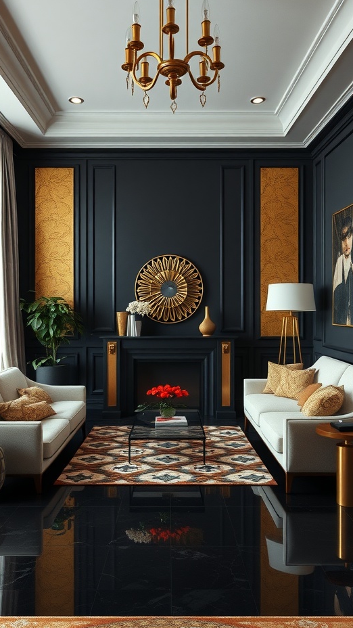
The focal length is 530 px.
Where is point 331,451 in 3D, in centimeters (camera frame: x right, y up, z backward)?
(112, -99, -386)

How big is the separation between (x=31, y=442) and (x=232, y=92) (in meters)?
4.11

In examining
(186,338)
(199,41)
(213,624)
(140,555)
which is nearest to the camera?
(213,624)

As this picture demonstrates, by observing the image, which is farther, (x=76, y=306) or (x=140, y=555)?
(x=76, y=306)

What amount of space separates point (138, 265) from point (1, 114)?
2.36 m

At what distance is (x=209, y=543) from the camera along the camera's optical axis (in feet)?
9.79

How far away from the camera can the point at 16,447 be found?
3796 millimetres

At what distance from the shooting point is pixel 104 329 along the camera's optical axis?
22.3ft

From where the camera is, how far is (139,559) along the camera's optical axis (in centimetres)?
275

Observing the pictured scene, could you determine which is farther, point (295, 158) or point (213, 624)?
point (295, 158)

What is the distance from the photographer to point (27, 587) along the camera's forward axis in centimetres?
246

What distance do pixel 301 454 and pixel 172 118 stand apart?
4236 mm

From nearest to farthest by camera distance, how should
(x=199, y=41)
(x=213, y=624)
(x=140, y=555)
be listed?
1. (x=213, y=624)
2. (x=140, y=555)
3. (x=199, y=41)

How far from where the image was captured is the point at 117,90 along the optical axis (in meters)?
5.60

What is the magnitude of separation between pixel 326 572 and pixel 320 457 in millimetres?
1285

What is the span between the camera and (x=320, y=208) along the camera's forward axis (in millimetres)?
6520

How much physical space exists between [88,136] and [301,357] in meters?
3.82

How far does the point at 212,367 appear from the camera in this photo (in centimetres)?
656

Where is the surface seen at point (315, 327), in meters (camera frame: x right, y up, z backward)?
(1.74, -0.17, -6.72)

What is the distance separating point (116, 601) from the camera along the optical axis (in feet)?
7.71

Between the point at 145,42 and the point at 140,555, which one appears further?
the point at 145,42

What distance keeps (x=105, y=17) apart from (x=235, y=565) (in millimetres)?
3999

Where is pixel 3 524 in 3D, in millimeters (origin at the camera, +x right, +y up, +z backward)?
(-1061, -1294, -3247)
